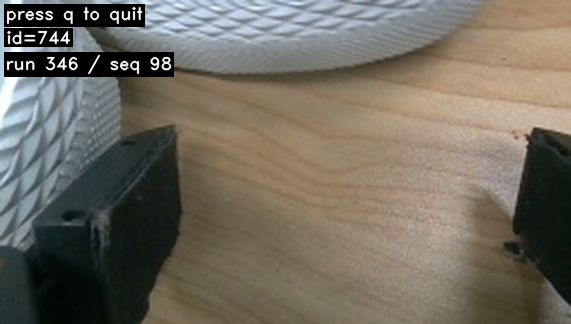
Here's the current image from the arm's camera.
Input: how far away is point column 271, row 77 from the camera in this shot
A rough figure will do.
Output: 13 centimeters.
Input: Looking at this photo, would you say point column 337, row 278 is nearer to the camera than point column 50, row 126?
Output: No
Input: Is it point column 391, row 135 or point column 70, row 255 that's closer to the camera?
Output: Looks like point column 70, row 255.
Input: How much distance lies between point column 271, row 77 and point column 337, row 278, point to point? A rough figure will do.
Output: Estimated: 5 centimeters.
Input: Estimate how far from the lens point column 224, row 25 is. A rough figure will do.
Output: I'd estimate 10 centimeters.
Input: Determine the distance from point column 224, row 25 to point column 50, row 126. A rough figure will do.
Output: The distance is about 4 centimeters.
